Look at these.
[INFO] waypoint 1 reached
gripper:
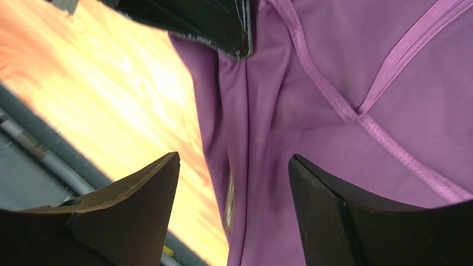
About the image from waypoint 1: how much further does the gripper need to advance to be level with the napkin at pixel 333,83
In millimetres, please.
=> 51 mm
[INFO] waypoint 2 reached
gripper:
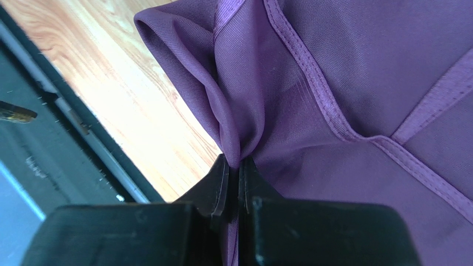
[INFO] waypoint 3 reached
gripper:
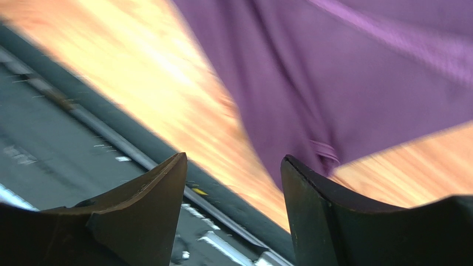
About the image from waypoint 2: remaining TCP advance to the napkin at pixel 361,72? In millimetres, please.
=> 20 mm
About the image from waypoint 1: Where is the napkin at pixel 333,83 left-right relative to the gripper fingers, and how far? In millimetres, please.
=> right by 71 mm
